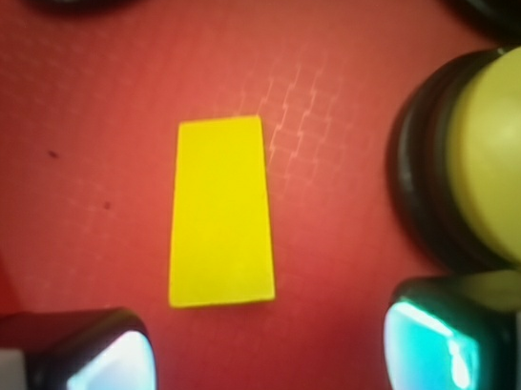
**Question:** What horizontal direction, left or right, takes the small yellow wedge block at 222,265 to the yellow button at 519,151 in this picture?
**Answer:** right

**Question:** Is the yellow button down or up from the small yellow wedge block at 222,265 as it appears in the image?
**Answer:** up

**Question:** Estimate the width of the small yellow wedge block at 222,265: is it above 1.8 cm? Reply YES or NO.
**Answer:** YES

